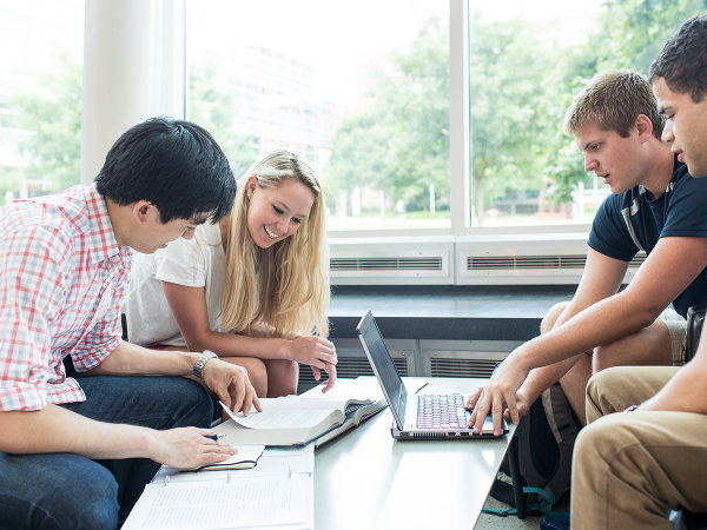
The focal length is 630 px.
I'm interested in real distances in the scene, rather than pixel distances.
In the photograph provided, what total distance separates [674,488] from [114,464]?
3.83 feet

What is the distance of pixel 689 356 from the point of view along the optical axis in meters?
1.50

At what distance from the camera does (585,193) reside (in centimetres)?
302

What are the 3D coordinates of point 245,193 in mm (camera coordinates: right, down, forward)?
(-321, -213, 1912)

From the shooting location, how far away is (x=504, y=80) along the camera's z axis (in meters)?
3.09

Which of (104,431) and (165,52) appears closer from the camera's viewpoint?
(104,431)

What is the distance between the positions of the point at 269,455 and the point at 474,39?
255 centimetres

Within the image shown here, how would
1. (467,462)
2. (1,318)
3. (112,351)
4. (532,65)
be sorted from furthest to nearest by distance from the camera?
(532,65)
(112,351)
(467,462)
(1,318)

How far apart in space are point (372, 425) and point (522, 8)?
241 centimetres

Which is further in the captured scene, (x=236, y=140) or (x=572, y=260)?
(x=236, y=140)

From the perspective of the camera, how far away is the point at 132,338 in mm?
1970

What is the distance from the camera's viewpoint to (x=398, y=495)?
1.09m

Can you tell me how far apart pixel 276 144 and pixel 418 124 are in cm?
83

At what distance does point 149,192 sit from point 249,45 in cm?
259

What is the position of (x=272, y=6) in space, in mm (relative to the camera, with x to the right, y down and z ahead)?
(-443, -1426, 3514)

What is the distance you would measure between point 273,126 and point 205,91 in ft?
1.51

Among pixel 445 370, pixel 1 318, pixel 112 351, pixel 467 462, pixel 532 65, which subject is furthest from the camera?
pixel 532 65

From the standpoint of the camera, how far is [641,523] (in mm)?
880

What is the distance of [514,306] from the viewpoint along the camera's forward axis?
2468mm

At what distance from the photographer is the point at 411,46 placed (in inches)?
127

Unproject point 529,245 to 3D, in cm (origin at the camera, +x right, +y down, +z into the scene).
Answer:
(79, -9, 282)

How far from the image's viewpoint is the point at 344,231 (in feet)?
11.0

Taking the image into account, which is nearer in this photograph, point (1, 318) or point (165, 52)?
point (1, 318)
